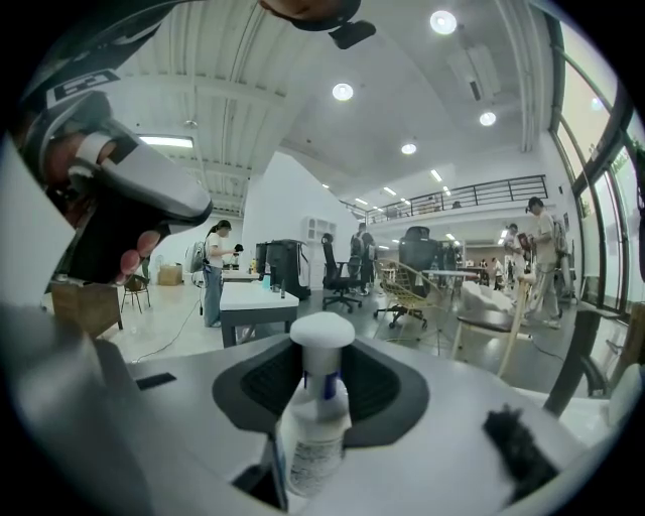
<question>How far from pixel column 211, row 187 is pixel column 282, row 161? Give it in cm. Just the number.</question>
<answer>208.6</answer>
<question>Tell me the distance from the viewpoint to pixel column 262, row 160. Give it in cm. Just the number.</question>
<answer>220.0</answer>
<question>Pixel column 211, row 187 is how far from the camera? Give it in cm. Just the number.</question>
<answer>330.2</answer>
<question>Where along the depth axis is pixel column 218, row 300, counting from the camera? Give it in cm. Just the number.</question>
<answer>182.1</answer>
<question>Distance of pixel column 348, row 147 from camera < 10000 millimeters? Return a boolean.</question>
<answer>true</answer>
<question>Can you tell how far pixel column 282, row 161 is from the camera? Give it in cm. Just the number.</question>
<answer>340.4</answer>
